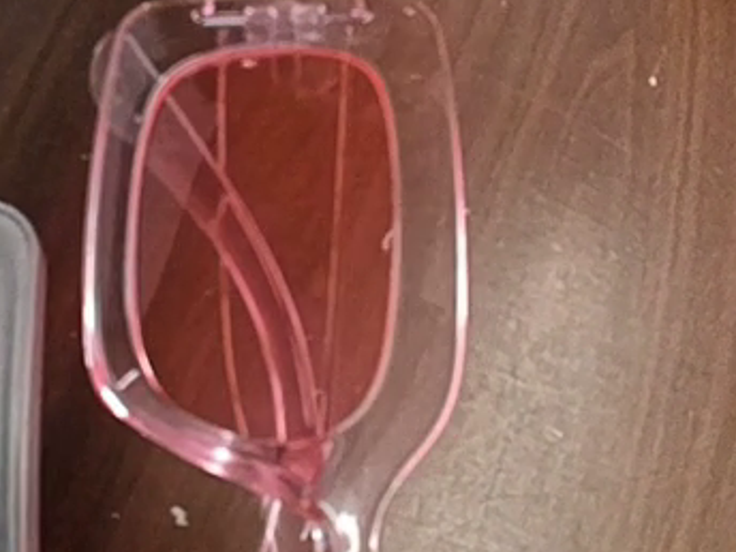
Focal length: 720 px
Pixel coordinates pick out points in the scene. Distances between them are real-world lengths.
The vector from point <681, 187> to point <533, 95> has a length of 0.056 m.
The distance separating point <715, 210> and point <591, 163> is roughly 0.048 m.
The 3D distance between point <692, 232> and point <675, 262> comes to 0.013 m.
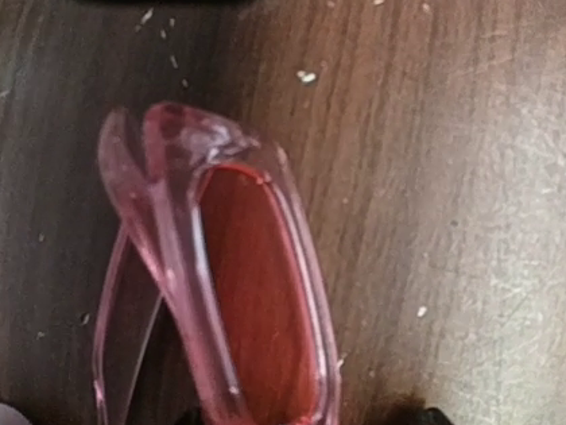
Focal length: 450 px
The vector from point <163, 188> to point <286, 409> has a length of 0.058 m.
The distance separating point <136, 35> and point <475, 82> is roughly 0.090 m.
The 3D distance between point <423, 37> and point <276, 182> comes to 0.051 m.
